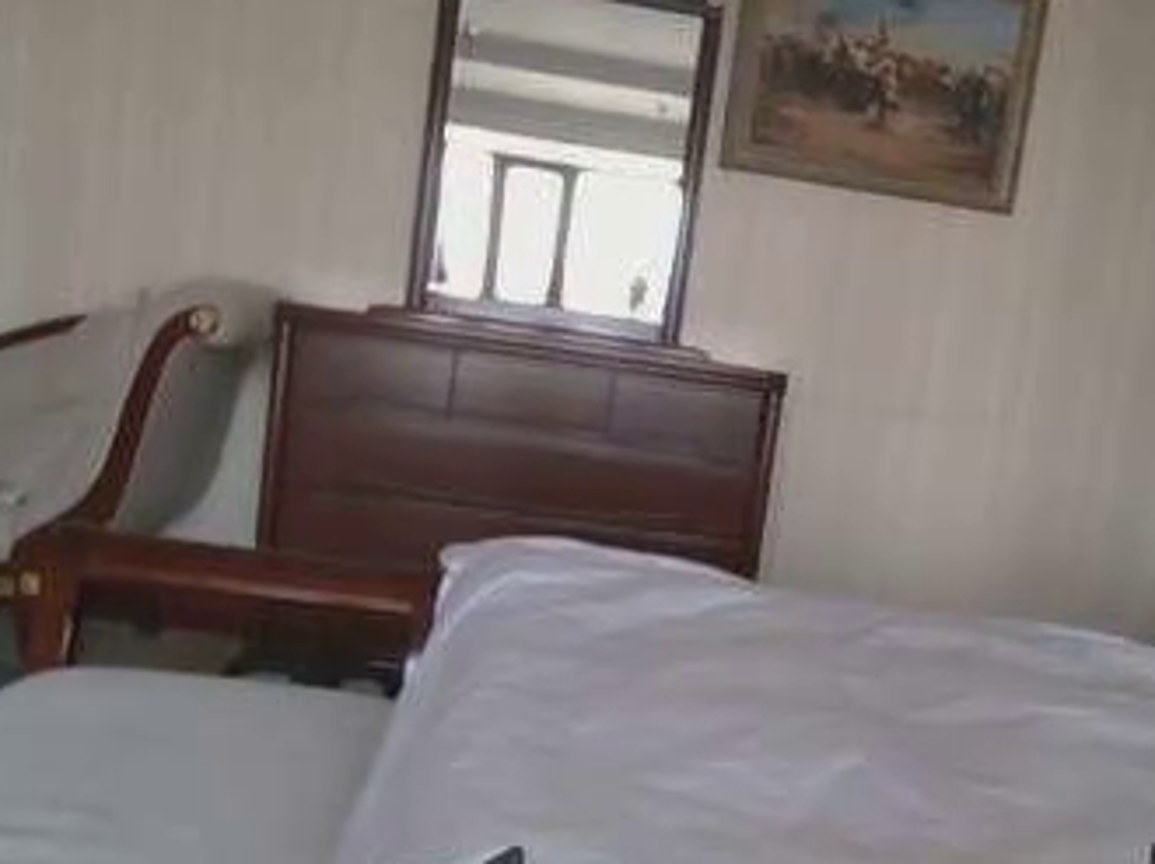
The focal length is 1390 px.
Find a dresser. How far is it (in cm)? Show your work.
Pixel: (428, 432)
Edges: (271, 425), (767, 487)
Size in the image = √((767 - 271)² + (487 - 425)²) = 500 px
True size ≈ 113.3 cm
Depth = focal length · true size / size in the image = 1390 · 113.3 / 500 = 315.0 cm
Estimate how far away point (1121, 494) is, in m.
3.901
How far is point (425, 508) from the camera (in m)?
3.156
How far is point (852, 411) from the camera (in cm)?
375.1
